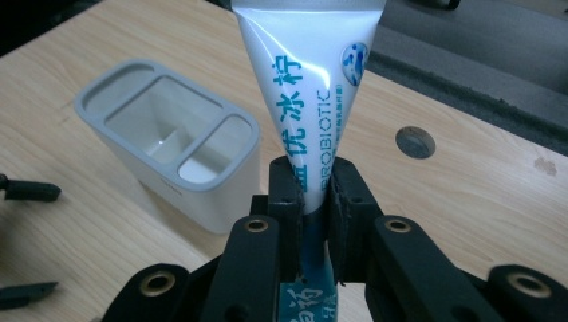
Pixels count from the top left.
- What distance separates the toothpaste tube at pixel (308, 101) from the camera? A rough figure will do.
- Approximately 8 centimetres
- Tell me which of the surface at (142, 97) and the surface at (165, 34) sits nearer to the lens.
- The surface at (142, 97)
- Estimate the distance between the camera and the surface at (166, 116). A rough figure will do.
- Approximately 30 centimetres
